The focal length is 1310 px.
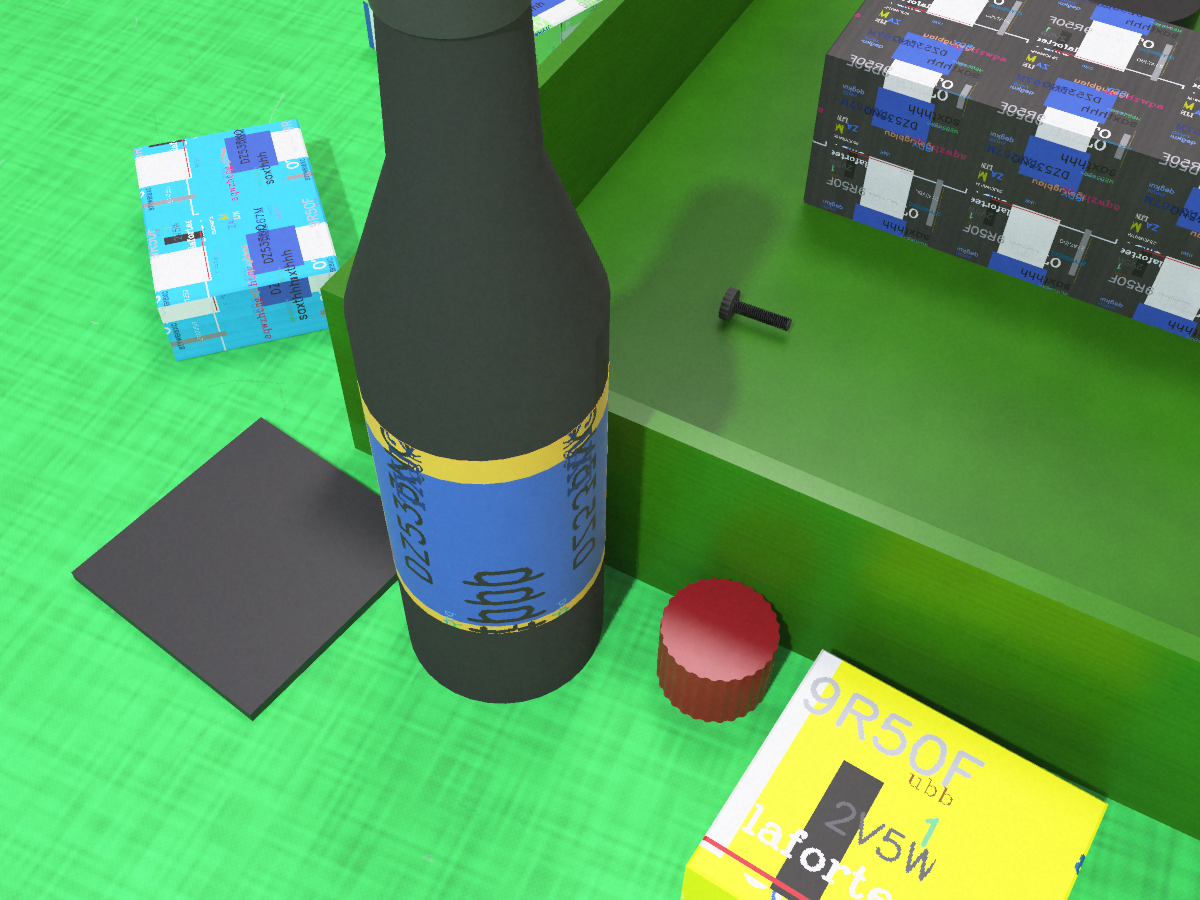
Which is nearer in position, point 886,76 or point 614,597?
point 614,597

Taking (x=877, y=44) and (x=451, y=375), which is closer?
(x=451, y=375)

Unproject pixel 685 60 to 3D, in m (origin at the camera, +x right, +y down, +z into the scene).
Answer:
(0.037, -0.167, 0.560)

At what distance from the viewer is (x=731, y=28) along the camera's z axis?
1.951 feet

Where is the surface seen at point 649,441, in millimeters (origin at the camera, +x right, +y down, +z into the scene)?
(14, -2, 356)

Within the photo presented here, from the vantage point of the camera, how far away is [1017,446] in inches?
17.42

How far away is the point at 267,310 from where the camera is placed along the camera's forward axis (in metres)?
0.461

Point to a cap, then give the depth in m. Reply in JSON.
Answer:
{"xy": [717, 649], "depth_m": 0.367}

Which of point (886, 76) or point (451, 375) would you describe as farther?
point (886, 76)

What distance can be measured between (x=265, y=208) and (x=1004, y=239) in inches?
10.72

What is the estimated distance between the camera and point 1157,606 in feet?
1.323

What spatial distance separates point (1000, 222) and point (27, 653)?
36.1 cm

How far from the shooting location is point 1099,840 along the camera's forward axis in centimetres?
35.9

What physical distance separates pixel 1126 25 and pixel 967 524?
0.198 metres

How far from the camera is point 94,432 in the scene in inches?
17.57

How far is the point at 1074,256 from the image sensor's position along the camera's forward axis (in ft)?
1.554

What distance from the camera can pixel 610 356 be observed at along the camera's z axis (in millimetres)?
467

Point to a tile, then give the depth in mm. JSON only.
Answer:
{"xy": [249, 565], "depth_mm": 408}

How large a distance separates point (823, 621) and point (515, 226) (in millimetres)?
170
